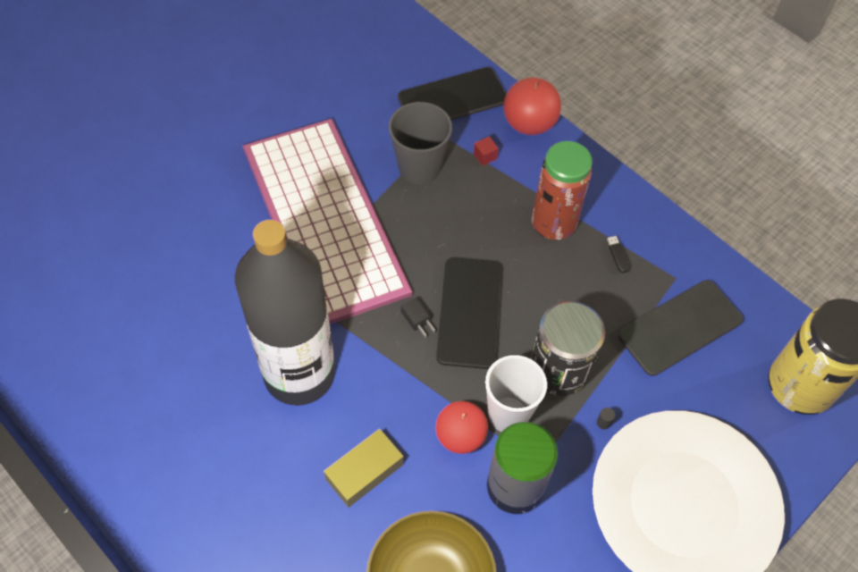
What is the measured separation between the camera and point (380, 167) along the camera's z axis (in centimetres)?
135.2

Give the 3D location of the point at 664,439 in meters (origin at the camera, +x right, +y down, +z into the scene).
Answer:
(0.277, 0.180, 1.152)

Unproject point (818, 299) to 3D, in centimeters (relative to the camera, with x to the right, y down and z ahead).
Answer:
(82.1, 2.9, 206.9)

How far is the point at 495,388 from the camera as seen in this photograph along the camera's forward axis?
114.7 cm

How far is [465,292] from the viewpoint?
1245 millimetres

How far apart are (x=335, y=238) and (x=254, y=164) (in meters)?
0.167

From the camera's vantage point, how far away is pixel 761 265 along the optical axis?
2.107 meters

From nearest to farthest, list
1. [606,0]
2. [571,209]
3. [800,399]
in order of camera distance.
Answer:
[800,399], [571,209], [606,0]

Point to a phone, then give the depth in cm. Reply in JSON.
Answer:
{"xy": [459, 93], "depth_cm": 141.1}

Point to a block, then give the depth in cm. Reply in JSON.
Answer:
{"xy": [364, 467], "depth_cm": 110.5}

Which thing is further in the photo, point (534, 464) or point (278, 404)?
point (278, 404)

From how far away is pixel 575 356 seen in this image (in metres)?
1.093

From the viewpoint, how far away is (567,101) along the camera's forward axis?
232.4 centimetres

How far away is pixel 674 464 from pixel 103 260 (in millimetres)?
757

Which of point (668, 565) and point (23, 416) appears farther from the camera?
point (23, 416)

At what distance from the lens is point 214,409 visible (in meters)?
1.168

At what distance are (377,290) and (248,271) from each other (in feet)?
0.970

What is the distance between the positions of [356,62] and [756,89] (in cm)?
128.3

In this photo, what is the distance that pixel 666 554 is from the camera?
1089 mm
